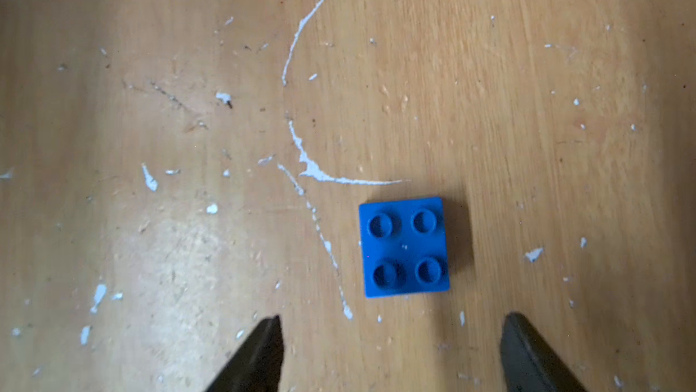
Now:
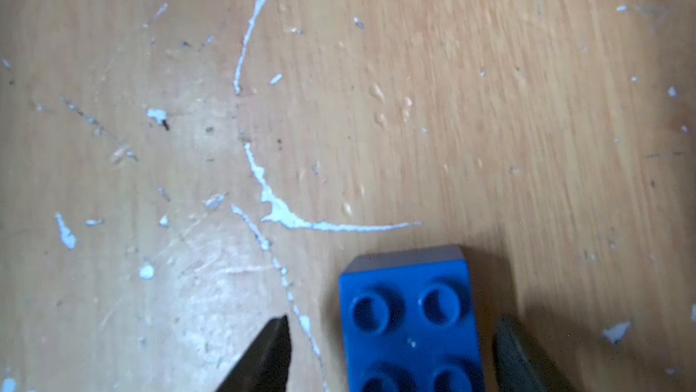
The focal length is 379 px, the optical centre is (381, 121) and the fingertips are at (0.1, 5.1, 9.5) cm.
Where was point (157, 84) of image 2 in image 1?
[224, 75]
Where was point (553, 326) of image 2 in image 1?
[494, 250]
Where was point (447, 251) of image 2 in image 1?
[428, 195]
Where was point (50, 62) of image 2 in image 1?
[140, 53]
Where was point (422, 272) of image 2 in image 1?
[413, 203]
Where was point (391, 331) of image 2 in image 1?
[393, 236]
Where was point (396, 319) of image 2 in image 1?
[396, 229]
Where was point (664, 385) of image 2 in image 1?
[562, 288]
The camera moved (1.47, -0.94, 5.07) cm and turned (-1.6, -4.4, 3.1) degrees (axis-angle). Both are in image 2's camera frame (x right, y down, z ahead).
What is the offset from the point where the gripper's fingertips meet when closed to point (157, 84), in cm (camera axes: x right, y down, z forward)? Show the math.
Same point in image 1: (224, 75)
Lens distortion: small
Corrected for the turn = (224, 75) rotated by (1.6, 4.4, -3.1) degrees = (254, 73)
Parallax in x = 254 - 157 = 97 px
Pixels from centre = 254 - 381 = -127 px
Depth = (focal length * move right - pixels from centre * move ahead) / parallax = (379 * 1.47 - (-127) * 5.07) / 97 = (557.13 - (-643.89)) / 97 = 1201.02 / 97 = 12.4 cm
Right of the camera = (x - centre x) * depth / focal length = (157 - 381) * 12.4 / 379 = -7.3 cm
Down from the camera = (y - centre y) * depth / focal length = (84 - 121) * 12.4 / 379 = -1.2 cm
Offset = (right, down, depth) - fingertips = (-7.3, -1.2, 12.4) - (0.1, 5.1, 9.5) = (-7.4, -6.3, 2.9) cm
Between the fingers? no
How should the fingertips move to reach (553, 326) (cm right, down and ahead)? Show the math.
Same point in image 1: (494, 250)
Lens distortion: small
Corrected for the turn = (494, 250) rotated by (1.6, 4.4, -3.1) degrees = (532, 234)
Parallax in y = 234 - 326 = -92 px
Pixels from centre = 234 - 121 = 113 px
Depth = (focal length * move down - pixels from centre * move ahead) / parallax = (379 * (-0.94) - 113 * 5.07) / (-92) = (-356.26 - 572.91) / (-92) = -929.17 / (-92) = 10.1 cm
Right of the camera ~ 4.6 cm
Down from the camera ~ 5.1 cm
Offset = (right, down, depth) - fingertips = (4.6, 5.1, 10.1) - (0.1, 5.1, 9.5) = (4.5, 0.0, 0.6) cm
Between the fingers? maybe
